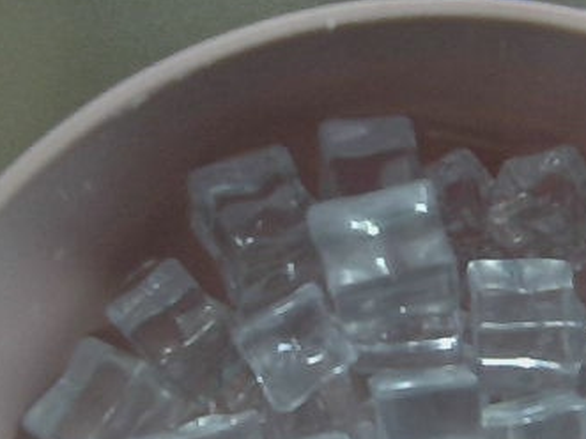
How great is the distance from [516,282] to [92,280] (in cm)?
8.8

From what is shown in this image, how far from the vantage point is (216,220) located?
17.2 centimetres

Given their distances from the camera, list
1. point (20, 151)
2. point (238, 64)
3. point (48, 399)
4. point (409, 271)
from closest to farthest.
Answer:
point (238, 64) < point (409, 271) < point (48, 399) < point (20, 151)

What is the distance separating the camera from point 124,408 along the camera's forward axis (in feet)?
0.586

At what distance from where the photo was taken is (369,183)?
17.0 centimetres

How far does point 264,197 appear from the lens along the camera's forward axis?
16.9 cm

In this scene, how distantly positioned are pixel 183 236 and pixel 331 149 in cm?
3.8

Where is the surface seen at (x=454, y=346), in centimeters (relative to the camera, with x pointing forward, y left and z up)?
(16.3, -3.3, -2.6)

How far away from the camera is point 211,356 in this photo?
0.585 feet

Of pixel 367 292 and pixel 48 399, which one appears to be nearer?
pixel 367 292

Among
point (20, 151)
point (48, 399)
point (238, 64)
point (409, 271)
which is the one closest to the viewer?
point (238, 64)

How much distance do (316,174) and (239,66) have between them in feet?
0.132

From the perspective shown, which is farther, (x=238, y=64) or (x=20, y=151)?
(x=20, y=151)

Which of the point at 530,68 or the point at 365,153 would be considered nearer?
the point at 530,68

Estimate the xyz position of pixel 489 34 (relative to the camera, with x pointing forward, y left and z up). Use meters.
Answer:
(0.133, -0.032, 0.030)

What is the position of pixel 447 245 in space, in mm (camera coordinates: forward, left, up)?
(157, -30, -5)

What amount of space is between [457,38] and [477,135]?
0.038 metres

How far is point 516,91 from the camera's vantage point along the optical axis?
15.2cm

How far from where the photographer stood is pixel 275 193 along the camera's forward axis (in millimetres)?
169

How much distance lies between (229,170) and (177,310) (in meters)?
0.037

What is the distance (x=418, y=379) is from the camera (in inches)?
6.35

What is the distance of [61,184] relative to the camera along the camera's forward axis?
0.138 meters

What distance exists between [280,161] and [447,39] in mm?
46
